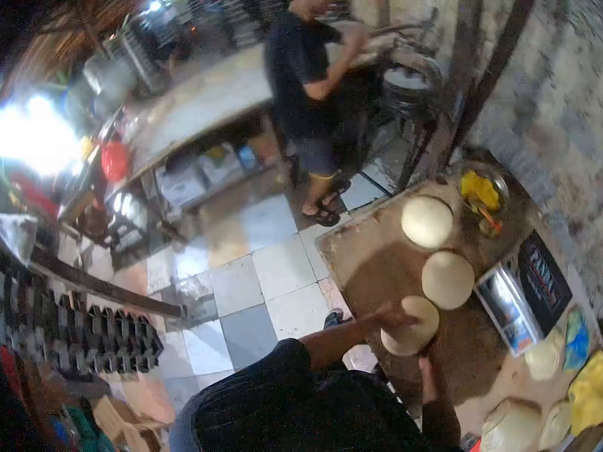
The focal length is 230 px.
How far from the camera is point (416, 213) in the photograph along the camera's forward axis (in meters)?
0.71

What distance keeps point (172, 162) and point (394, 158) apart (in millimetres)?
1683

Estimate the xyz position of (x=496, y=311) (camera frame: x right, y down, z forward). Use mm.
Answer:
(573, 265, 473)

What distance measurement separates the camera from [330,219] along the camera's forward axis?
1659 mm

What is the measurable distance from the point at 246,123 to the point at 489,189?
1455 millimetres

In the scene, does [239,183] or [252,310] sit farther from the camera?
[239,183]

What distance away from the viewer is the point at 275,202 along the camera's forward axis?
177.2 centimetres

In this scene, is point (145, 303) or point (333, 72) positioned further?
point (145, 303)

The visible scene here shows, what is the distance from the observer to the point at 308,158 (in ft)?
5.41

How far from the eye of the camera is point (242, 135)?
4.924 feet

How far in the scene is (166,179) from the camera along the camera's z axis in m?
1.51

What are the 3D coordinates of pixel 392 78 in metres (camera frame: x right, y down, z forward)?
(0.517, -0.882, 1.095)

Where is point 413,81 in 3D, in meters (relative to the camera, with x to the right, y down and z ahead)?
(0.599, -0.807, 0.990)

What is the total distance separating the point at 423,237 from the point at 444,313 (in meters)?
0.26

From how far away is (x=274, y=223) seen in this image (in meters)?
1.71

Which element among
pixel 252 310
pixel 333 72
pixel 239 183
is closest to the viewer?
pixel 333 72

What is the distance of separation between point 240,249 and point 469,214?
1516mm

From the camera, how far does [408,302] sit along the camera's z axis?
56.8 centimetres

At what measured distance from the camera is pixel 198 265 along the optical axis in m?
1.73

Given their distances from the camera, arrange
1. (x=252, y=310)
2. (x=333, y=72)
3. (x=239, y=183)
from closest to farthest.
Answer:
(x=333, y=72) → (x=252, y=310) → (x=239, y=183)

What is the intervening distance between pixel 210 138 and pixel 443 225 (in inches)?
57.00

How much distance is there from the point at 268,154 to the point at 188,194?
69.6cm
